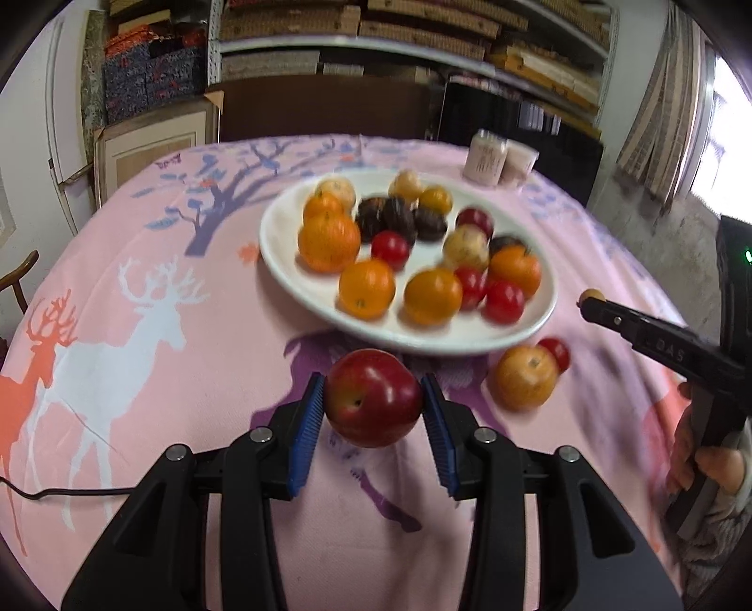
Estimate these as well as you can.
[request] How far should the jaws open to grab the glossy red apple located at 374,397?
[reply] 4.0 cm
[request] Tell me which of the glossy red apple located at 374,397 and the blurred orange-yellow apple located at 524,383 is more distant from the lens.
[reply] the blurred orange-yellow apple
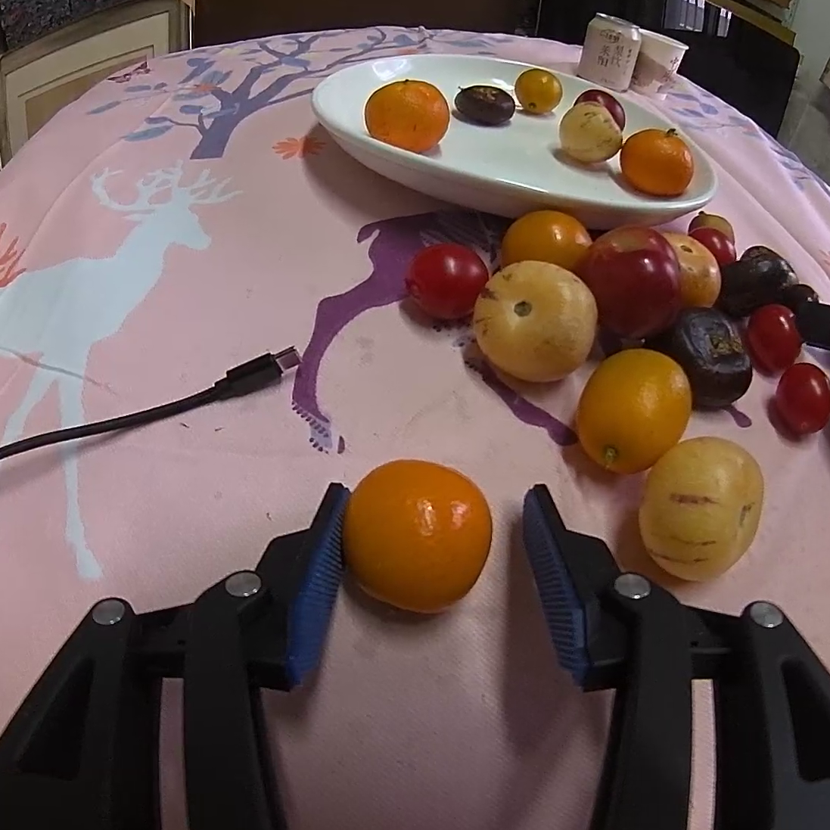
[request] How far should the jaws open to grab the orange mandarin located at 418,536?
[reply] 3.5 cm
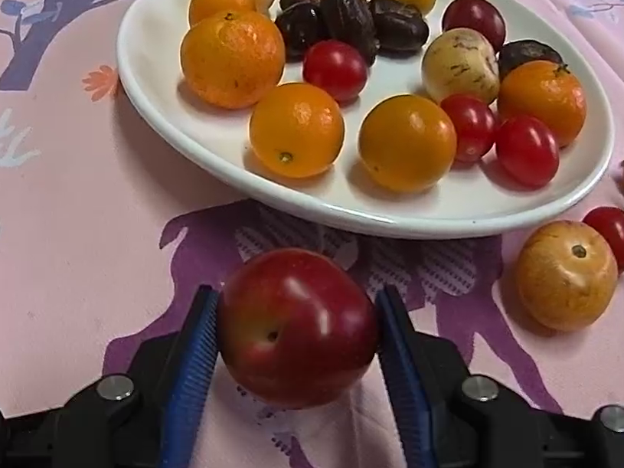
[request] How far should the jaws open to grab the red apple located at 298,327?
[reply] 3.9 cm
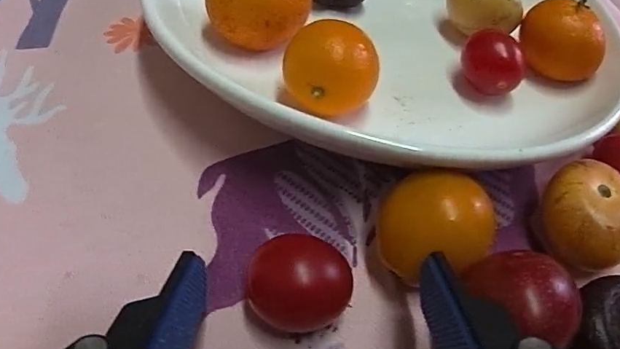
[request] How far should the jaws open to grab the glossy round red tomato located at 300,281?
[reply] 3.0 cm
